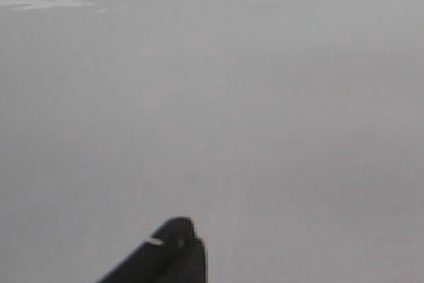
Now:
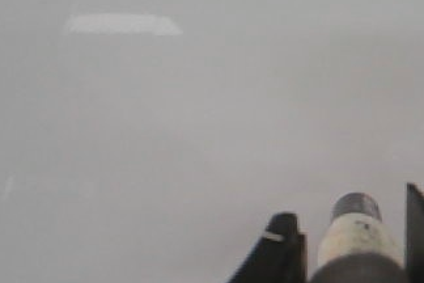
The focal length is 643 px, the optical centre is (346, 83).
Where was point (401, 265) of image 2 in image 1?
on the gripper
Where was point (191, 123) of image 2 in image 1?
out of view
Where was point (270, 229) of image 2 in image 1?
on the gripper
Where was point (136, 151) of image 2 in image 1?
out of view
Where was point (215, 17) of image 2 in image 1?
out of view
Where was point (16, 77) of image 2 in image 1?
out of view
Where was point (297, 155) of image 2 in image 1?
out of view
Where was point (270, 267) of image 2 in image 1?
on the gripper
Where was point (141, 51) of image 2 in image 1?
out of view
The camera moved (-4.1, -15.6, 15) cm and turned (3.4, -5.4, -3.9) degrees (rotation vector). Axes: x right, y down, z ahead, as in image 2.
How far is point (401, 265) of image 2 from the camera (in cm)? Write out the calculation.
Match in image 1: it moves with the camera, so can't triangulate
Estimated depth ≈ 9.2 cm
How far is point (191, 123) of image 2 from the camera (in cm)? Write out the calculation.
Match in image 1: out of view, so can't triangulate
Estimated depth ≈ 26.4 cm
